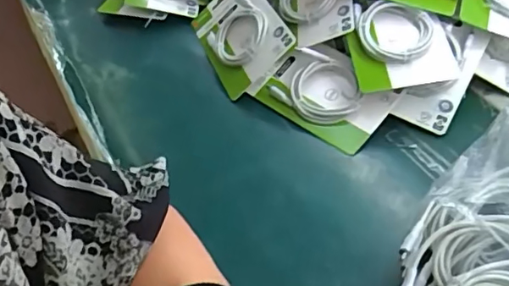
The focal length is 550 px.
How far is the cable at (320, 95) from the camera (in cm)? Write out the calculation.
Edge pixels: (280, 62), (378, 128)
Real size ≈ 12.9 cm
Size in pixels = √((378 − 280)² + (128 − 62)²) = 118 px
Depth = focal length × real size ÷ size in pixels = 550 × 12.9 ÷ 118 = 60.1 cm
